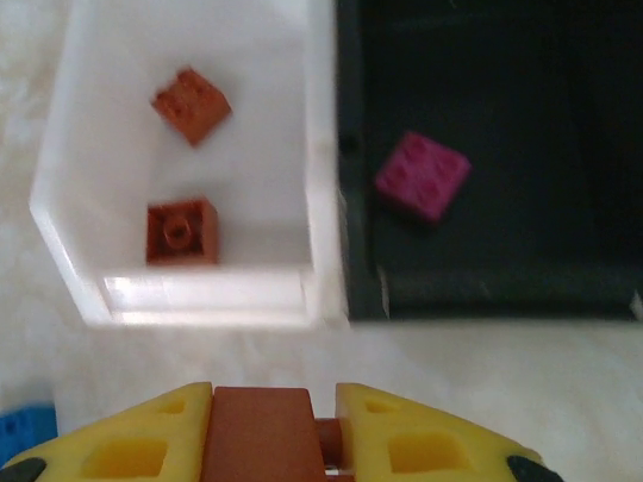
- Does the pink brick located at column 422, row 176 measure less than 75 mm in width?
- yes
- With the white bin located at column 239, row 12 as the goal, is the required motion of the blue brick located at column 17, row 430 to the left or to the right in the image?
- right
- To get the blue brick located at column 17, row 430 to the pink brick located at column 422, row 176, which way does it have to go in the frame: down or up?
- up
- Relative position in the image: is the blue brick located at column 17, row 430 right or left of the pink brick located at column 422, row 176?
- left
- For moving the white bin located at column 239, row 12 to the blue brick located at column 17, row 430, state the direction in the image: up or down.
- down
